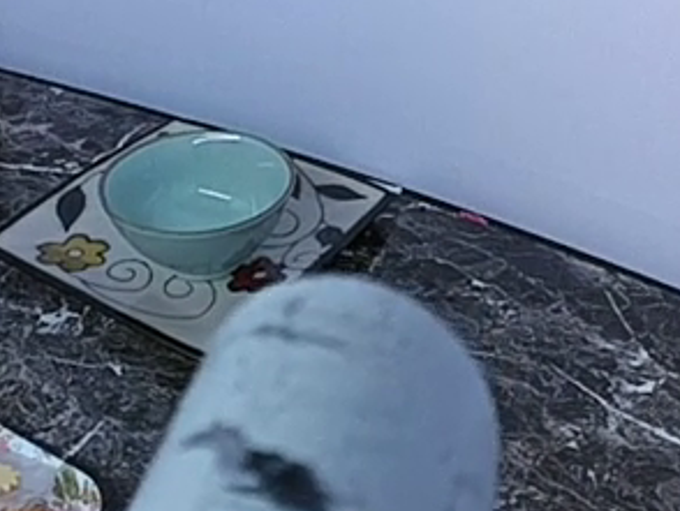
pixel x=646, y=398 distance from lens (cm): 44.4
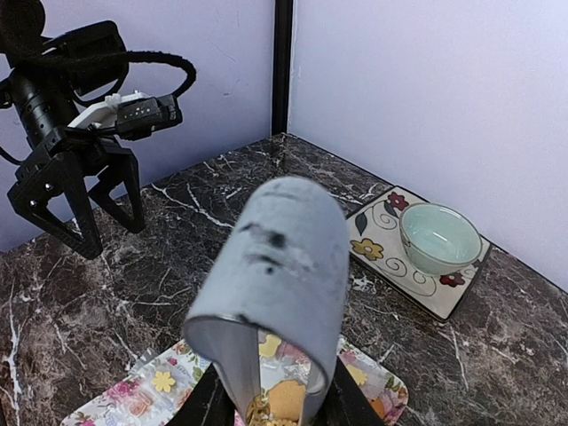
pixel x=461, y=188 distance from lens (cm): 47.8
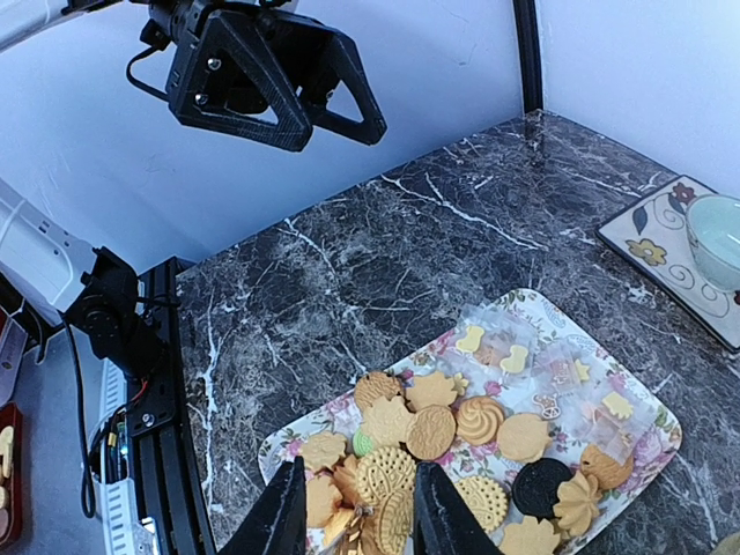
pixel x=174, y=132 distance from lens (cm): 48.8
